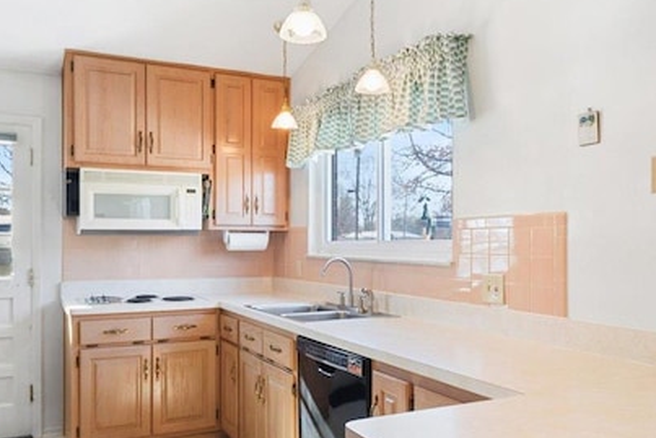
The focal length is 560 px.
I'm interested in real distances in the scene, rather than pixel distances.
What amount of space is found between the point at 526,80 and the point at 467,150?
382 mm

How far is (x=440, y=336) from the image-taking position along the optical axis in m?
2.21

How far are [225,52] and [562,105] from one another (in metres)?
2.23

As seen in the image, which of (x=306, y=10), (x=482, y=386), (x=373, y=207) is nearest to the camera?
(x=482, y=386)

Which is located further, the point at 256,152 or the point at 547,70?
the point at 256,152

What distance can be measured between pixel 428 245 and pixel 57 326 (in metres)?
2.41

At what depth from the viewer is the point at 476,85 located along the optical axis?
7.96 ft

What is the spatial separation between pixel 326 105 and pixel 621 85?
1736mm

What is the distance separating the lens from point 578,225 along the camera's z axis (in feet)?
6.45

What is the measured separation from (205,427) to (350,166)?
5.88 feet

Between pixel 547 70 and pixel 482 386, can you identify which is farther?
pixel 547 70

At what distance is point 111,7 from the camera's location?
302 centimetres

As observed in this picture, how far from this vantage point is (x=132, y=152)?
11.1ft

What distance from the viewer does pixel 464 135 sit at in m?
2.48

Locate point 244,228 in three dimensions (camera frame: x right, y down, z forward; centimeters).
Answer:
(-56, 7, 378)

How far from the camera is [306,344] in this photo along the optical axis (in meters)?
2.41

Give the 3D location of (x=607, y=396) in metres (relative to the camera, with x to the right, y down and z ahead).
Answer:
(0.67, 0.43, 1.37)

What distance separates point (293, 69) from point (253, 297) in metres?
1.56

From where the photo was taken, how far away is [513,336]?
216 centimetres

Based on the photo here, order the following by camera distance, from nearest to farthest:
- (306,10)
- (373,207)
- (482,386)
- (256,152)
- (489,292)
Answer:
(482,386) → (306,10) → (489,292) → (373,207) → (256,152)

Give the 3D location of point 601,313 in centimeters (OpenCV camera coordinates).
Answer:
(88, 31, 187)

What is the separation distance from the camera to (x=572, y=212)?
1989mm
